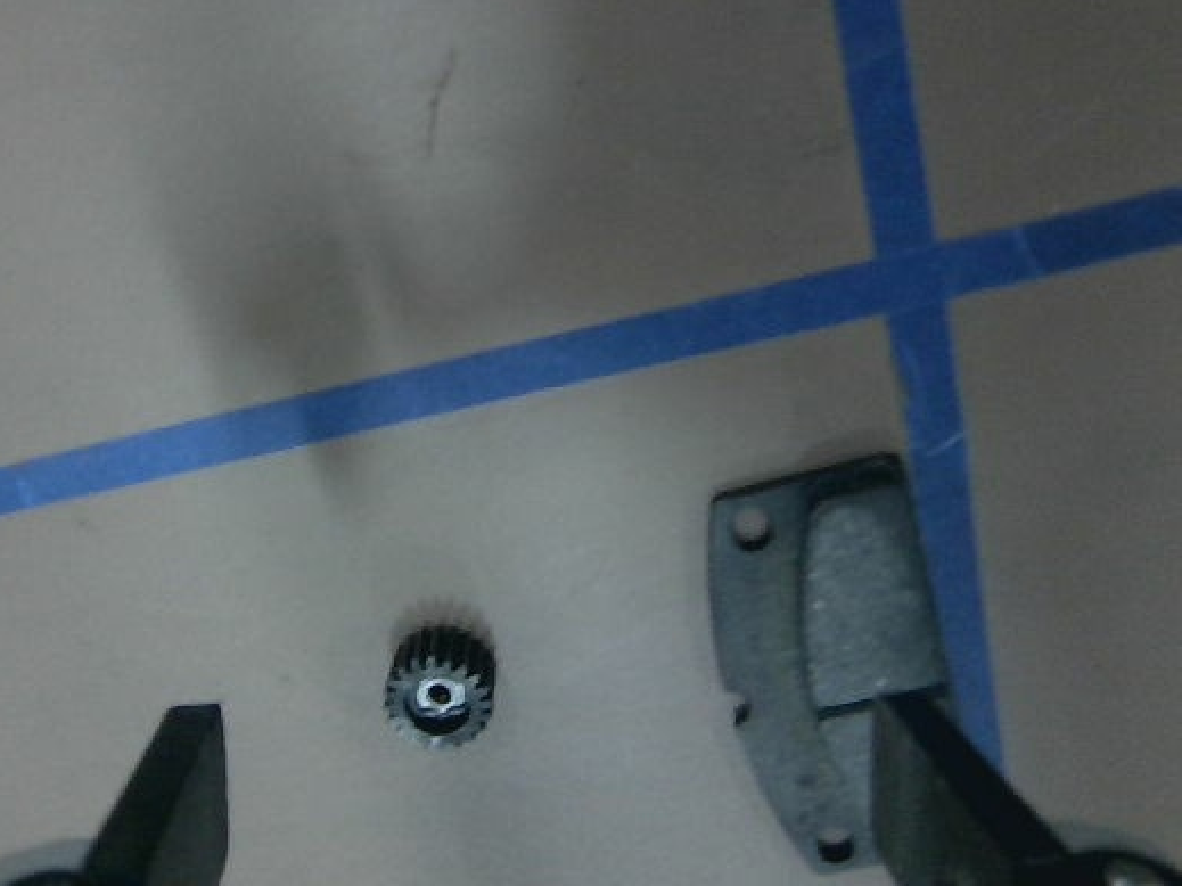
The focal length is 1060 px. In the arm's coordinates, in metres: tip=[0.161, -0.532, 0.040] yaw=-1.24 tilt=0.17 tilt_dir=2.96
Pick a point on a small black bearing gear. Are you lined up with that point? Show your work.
Small black bearing gear: at (440, 679)
Going straight down, the gripper lands at: (544, 575)
Gap right in the image ≈ -0.020 m
Gap up in the image ≈ -0.019 m
Image right, in the arm's axes = (cos(yaw), sin(yaw)) = (cos(-1.24), sin(-1.24)) = (0.325, -0.946)
Image up, in the arm's axes = (-sin(yaw), cos(yaw)) = (0.946, 0.325)
Move = gap right * image right + gap up * image up = -0.020 * (0.325, -0.946) + (-0.019) * (0.946, 0.325) = (-0.024, 0.013) m
Goal = tip + move = (0.161, -0.532) + (-0.024, 0.013) = (0.137, -0.519) m
Length of the move = sqrt((-0.024)^2 + 0.013^2) = 0.027 m
Lined up (within 0.02 m)? 0.027 >= 0.02, so no
